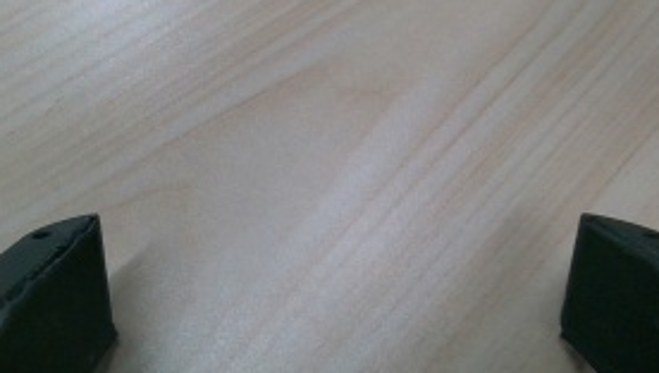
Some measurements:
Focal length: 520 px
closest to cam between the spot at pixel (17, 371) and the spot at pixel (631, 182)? the spot at pixel (17, 371)
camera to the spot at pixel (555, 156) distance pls 12.4 centimeters
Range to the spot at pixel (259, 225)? 11.0 centimeters
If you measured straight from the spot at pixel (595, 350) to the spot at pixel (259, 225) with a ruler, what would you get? 6.5 centimeters
